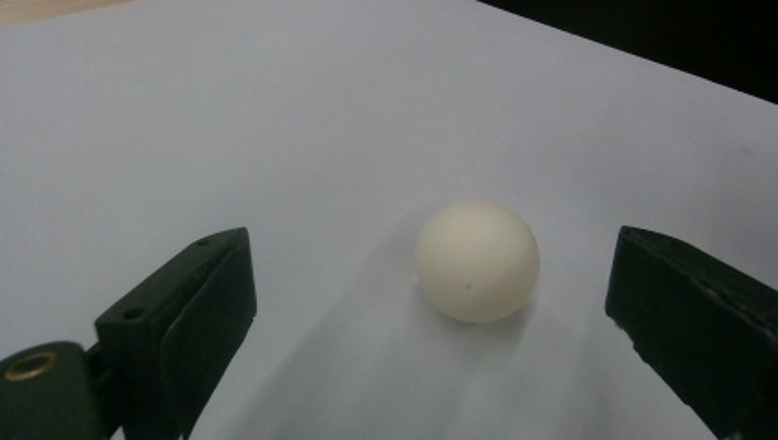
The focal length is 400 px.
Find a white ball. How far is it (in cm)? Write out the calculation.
Location: (476, 246)
Opposite edges: (417, 262), (538, 262)
Size in pixels = 538 - 417 = 121 px
Physical size ≈ 3.8 cm
Depth = focal length · physical size / size in pixels = 400 · 3.8 / 121 = 12.6 cm
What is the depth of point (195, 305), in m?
0.067
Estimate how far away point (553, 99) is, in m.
0.255
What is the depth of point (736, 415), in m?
0.056
